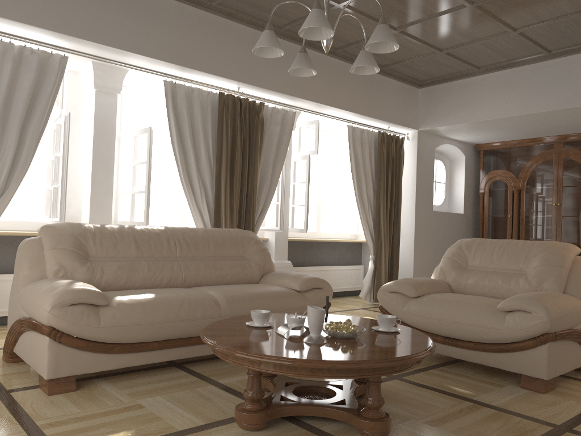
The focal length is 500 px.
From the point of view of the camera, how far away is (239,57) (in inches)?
189

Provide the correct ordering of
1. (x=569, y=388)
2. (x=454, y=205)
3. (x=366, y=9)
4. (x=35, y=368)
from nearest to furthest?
(x=35, y=368), (x=569, y=388), (x=366, y=9), (x=454, y=205)

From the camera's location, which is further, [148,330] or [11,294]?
[11,294]

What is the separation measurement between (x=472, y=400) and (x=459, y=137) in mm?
4978

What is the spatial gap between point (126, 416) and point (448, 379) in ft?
6.40

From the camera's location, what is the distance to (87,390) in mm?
2711

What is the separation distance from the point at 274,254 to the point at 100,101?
2.47m

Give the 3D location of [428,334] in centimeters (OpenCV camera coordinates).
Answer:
(98, 82, 355)

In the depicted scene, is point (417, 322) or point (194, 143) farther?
point (194, 143)

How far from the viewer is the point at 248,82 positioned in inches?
192

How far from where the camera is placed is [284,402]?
240 centimetres

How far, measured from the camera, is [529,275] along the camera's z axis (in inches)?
141

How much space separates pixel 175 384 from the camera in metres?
2.87

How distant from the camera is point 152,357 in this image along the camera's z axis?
2.99 metres

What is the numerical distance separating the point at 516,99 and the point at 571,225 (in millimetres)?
2002

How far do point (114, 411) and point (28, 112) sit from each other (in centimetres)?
249

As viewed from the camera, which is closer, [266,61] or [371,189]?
[266,61]

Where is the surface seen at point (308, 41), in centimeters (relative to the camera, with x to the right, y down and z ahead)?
(19, -184, 527)

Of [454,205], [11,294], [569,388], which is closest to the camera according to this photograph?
[569,388]

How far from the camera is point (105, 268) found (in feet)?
10.8

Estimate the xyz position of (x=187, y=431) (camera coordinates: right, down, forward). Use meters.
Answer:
(-0.45, 0.94, 2.22)

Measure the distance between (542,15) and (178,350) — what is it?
4.17 meters

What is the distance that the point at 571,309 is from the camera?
315cm
